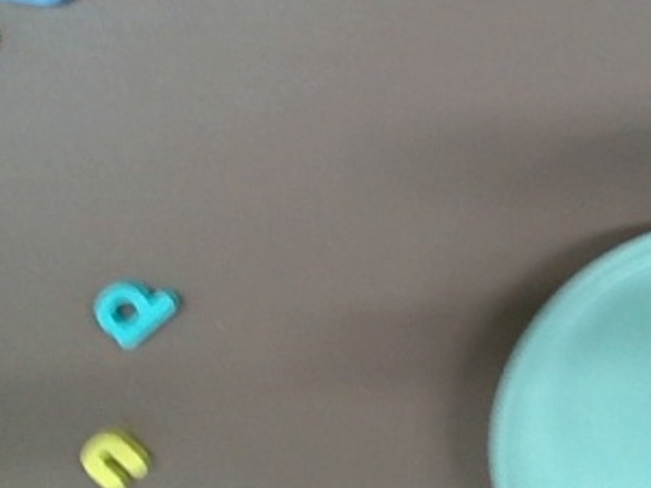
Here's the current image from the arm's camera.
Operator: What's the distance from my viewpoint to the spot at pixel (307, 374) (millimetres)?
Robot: The camera is 382 millimetres from the spot at pixel (307, 374).
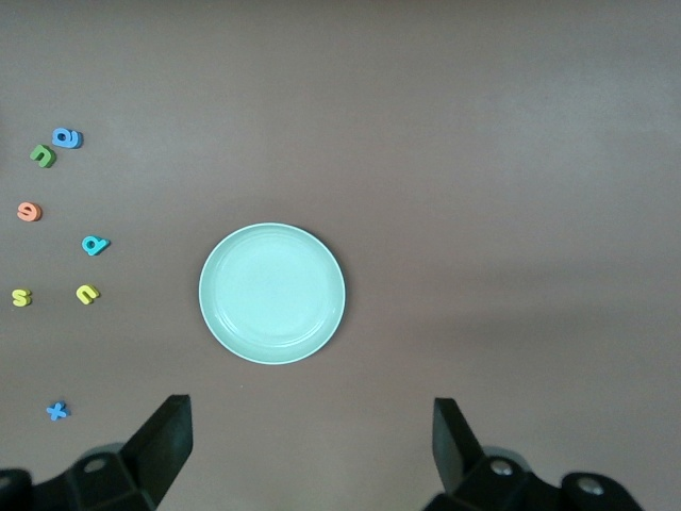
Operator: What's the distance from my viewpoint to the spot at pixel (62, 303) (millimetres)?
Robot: The camera is 588 millimetres from the spot at pixel (62, 303).
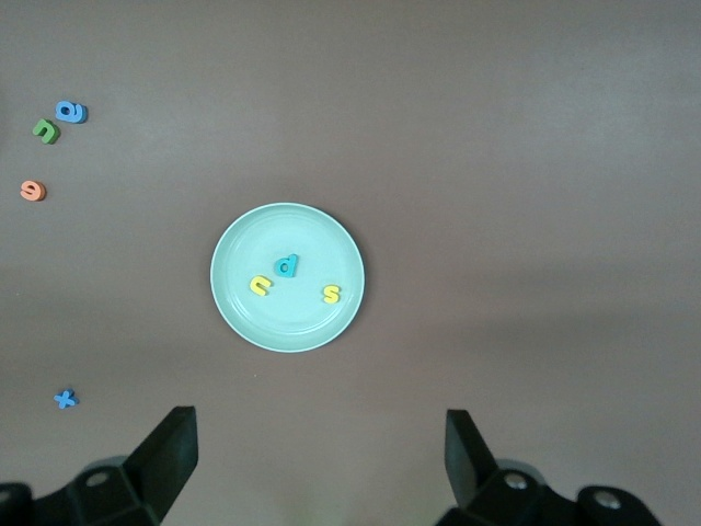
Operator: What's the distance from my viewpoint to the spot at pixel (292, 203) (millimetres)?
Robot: The camera is 555 millimetres from the spot at pixel (292, 203).
